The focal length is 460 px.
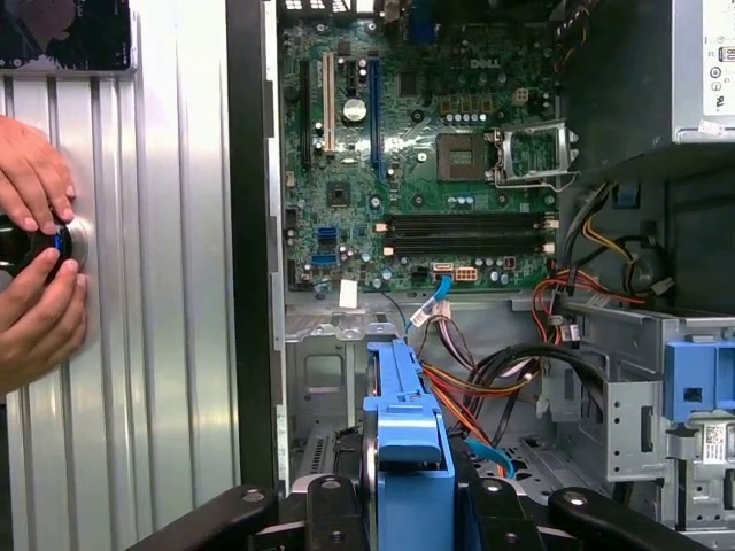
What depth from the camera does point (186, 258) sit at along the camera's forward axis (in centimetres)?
42.3

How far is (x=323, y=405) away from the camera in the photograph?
427 mm

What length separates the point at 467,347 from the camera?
42.3cm

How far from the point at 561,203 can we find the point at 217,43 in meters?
0.351

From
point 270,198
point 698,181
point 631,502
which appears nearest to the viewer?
point 270,198

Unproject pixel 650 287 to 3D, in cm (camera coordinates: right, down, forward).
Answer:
(25.9, 0.6, 41.2)

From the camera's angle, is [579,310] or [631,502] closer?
[631,502]

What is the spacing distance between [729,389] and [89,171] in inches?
20.71

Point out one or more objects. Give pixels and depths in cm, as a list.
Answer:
- disk (408, 449): 12.0 cm
- motherboard (425, 150): 40.4 cm

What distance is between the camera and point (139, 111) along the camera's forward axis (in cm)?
41.7

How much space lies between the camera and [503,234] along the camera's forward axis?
1.329 feet

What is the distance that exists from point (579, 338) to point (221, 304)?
31.6 centimetres

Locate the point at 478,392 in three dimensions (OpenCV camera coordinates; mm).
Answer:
(87, 87, 355)

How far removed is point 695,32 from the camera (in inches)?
10.44

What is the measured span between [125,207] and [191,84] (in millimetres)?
129

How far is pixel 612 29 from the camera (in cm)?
32.5

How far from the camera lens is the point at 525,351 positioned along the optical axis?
364 mm

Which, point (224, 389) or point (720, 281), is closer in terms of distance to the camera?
point (720, 281)
